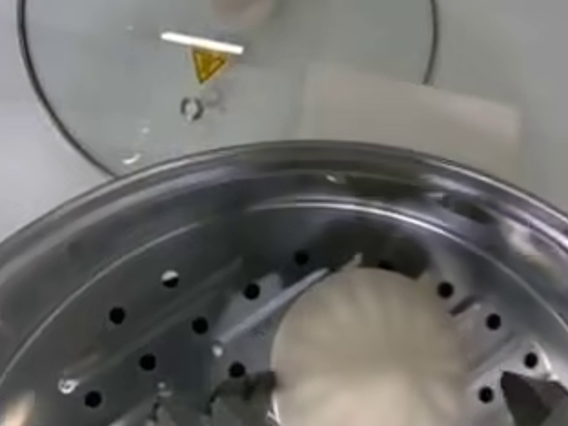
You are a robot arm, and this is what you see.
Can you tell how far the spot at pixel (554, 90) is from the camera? The spot at pixel (554, 90) sits about 42.7 cm away.
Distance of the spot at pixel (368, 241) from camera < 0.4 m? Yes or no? yes
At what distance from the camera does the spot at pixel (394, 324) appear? Roughly 20.5 cm from the viewpoint.
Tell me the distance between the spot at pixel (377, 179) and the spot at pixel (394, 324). My estimate is 5.3 cm.
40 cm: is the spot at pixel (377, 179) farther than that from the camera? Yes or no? no
